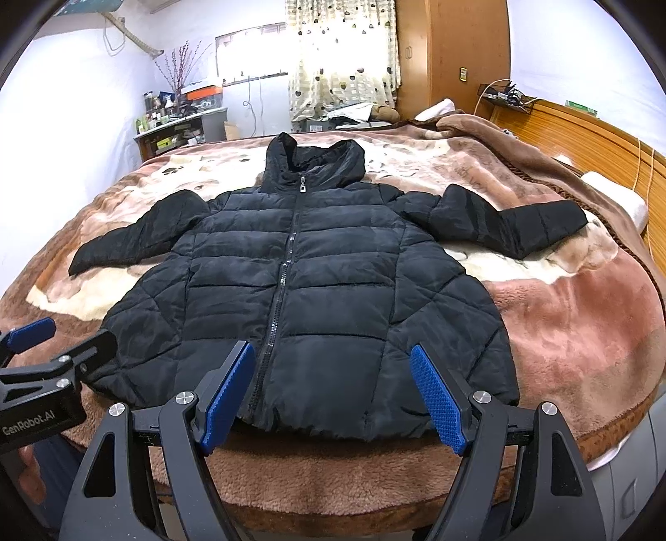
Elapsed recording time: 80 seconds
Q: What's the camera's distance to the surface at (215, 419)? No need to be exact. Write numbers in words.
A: Seven centimetres.
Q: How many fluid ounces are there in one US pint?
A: 16 fluid ounces
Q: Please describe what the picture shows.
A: A black puffer jacket lies spread out on a bed covered with a brown patterned blanket, with black gripper jaws bearing blue pads in the foreground.
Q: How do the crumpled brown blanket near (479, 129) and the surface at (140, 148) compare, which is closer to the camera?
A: The crumpled brown blanket near (479, 129).
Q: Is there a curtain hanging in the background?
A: Yes, there is.
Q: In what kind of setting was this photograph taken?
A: The photograph was taken in a bedroom.
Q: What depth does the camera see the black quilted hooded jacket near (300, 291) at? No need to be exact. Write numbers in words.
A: Thirty centimetres.
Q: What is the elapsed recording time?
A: 80 seconds
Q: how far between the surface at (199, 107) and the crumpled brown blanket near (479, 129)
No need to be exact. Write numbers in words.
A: Two hundred one centimetres.
